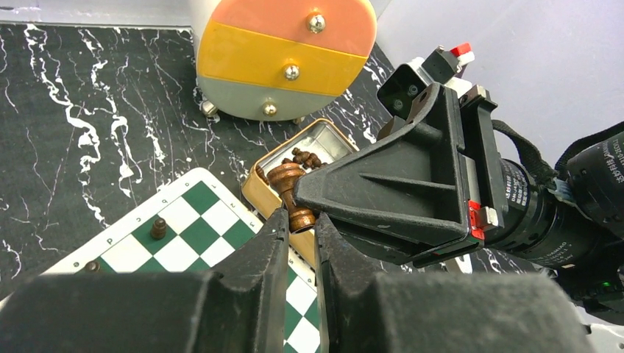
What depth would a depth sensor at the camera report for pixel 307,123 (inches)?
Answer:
23.0 inches
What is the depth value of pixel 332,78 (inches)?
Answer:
18.1 inches
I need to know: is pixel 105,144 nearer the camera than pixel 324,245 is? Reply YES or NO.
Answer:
NO
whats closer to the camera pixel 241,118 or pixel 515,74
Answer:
Pixel 241,118
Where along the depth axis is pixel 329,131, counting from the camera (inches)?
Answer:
21.1 inches
